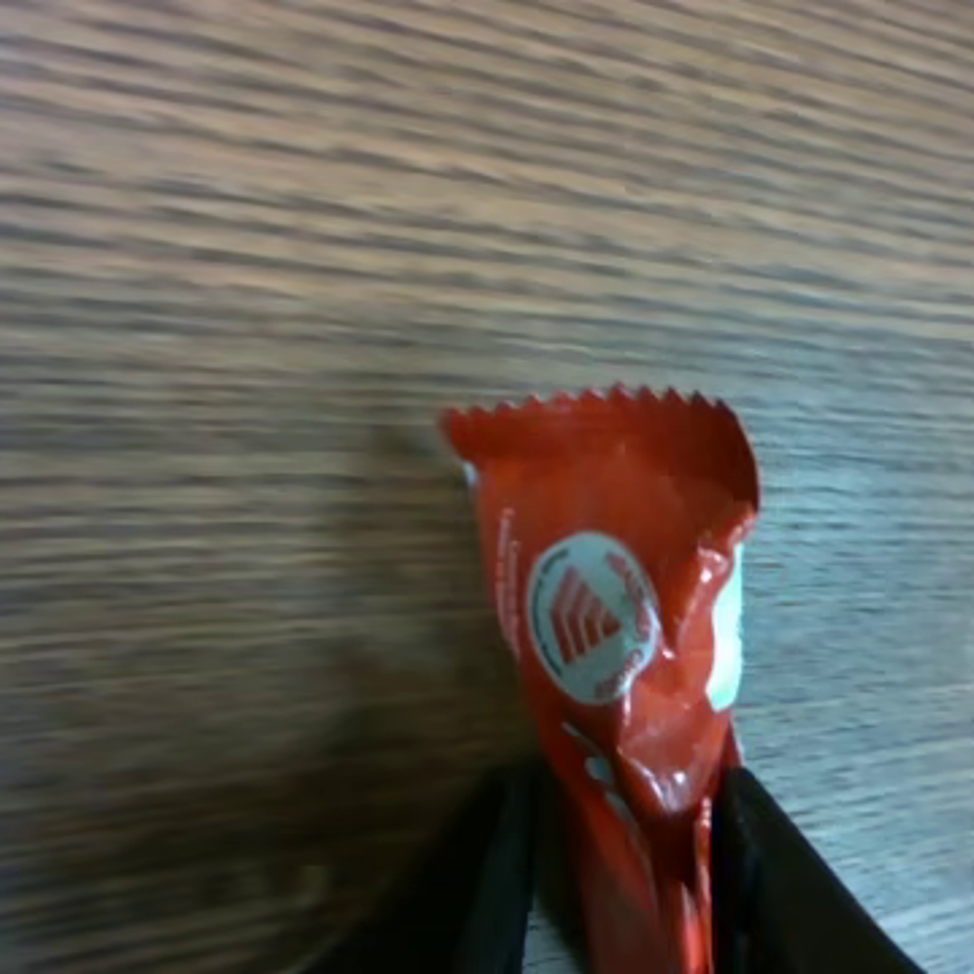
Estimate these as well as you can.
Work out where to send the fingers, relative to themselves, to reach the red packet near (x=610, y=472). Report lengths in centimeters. You'd move 0.0 cm to the left, 4.0 cm up and 0.1 cm back.
